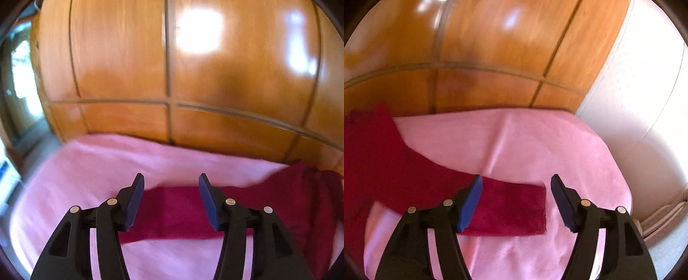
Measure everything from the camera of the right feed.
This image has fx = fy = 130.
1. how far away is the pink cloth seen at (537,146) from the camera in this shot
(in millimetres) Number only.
308
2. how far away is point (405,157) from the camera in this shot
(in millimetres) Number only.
192
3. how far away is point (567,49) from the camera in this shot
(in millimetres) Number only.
324
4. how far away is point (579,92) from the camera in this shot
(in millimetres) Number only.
505
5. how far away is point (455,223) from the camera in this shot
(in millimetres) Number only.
59
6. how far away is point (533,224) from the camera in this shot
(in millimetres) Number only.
183
